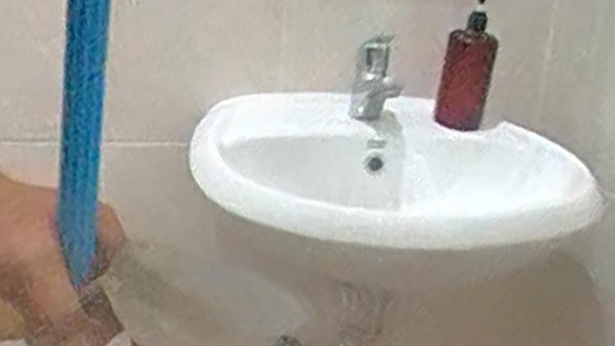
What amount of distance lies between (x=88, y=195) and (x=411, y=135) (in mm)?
729

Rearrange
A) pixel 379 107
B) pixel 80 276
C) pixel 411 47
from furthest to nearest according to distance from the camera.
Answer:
pixel 411 47 > pixel 379 107 > pixel 80 276

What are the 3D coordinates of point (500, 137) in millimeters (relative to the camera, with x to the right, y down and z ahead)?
(273, -50, 1122)

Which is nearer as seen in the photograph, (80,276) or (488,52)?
(80,276)

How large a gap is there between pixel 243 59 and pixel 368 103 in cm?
23.8

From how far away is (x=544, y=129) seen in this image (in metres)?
1.14

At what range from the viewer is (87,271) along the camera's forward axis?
1.439 feet

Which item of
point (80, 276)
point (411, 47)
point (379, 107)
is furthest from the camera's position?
point (411, 47)

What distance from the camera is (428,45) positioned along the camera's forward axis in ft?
3.79

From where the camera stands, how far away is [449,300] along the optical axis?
94.3 centimetres

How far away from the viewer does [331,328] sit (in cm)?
113.6

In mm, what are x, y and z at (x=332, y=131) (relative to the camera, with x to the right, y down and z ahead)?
(36, -60, 1135)

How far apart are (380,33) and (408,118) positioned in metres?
0.13

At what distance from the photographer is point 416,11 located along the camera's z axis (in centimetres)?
117.3

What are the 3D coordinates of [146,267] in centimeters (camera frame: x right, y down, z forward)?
(-9.5, 5.5, 46.6)

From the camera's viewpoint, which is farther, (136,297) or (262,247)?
(262,247)

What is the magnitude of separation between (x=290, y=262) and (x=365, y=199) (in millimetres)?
208

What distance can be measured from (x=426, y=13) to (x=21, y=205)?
0.83 m

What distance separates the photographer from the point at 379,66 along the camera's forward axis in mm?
1089

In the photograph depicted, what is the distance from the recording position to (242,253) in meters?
1.26

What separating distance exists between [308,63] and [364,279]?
0.33 m

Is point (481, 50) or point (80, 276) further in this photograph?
point (481, 50)

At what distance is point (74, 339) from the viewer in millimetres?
436
